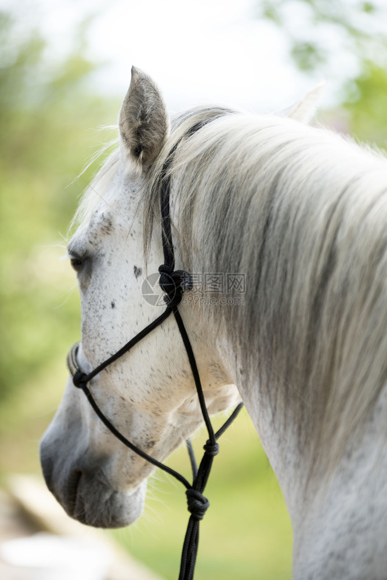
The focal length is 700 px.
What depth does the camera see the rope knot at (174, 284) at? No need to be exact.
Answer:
1037 millimeters
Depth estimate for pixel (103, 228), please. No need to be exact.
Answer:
1134 millimeters
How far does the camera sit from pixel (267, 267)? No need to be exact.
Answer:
930 millimeters
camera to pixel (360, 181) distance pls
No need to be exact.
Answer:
902 millimeters
